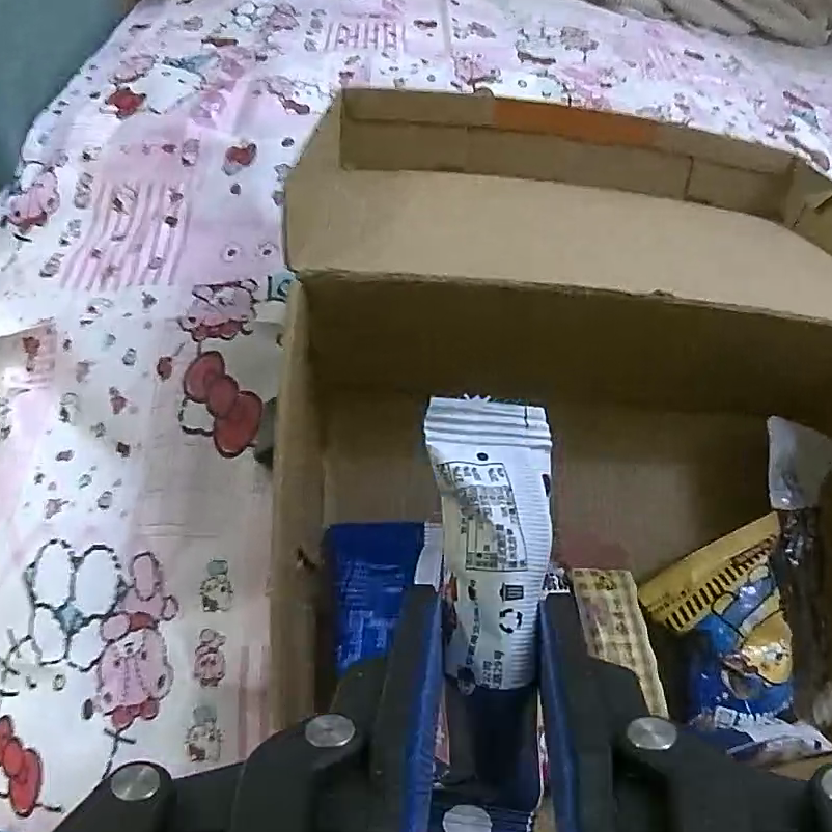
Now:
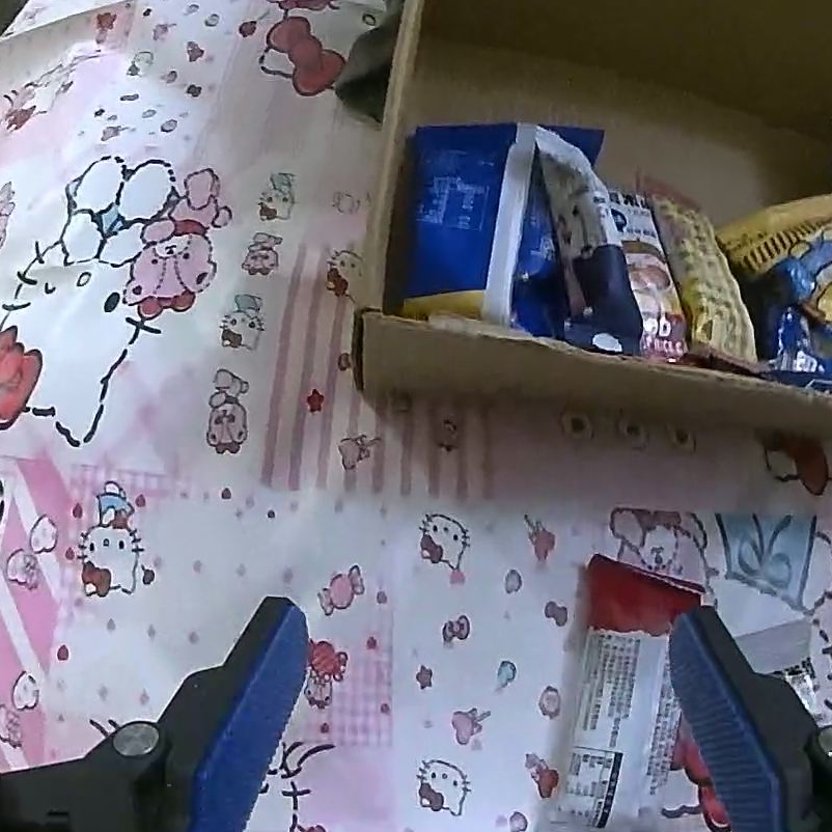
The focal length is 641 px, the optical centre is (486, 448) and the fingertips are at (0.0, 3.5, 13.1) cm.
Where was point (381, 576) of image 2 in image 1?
out of view
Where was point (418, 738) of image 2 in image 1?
out of view
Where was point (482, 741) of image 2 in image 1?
out of view
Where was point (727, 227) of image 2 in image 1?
[650, 584]
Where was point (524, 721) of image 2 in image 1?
out of view
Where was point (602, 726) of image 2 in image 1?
out of view
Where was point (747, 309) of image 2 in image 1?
[664, 680]
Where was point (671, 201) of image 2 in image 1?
[592, 570]
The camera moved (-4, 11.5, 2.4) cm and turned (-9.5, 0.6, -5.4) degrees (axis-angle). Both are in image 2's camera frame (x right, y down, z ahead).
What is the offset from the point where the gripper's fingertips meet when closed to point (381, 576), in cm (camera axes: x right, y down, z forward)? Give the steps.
In image 1: out of view, so can't triangulate
Depth by eye: about 20.4 cm
Right of the camera = (x - centre x) * depth / focal length = (381 - 486) * 20.4 / 641 = -3.3 cm
Down from the camera = (y - centre y) * depth / focal length = (576 - 448) * 20.4 / 641 = 4.1 cm
Offset = (right, down, depth) - fingertips = (-3.3, 4.1, 20.4) - (0.0, 3.5, 13.1) = (-3.3, 0.6, 7.3) cm
Between the fingers? no
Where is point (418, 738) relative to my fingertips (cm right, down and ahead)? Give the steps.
In image 1: out of view, so can't triangulate
Depth by eye: about 18.8 cm
Right of the camera: about -2.1 cm
Down from the camera: about 9.2 cm
Offset = (right, down, depth) - fingertips = (-2.1, 9.2, 18.8) - (0.0, 3.5, 13.1) = (-2.1, 5.7, 5.7) cm
Between the fingers? no
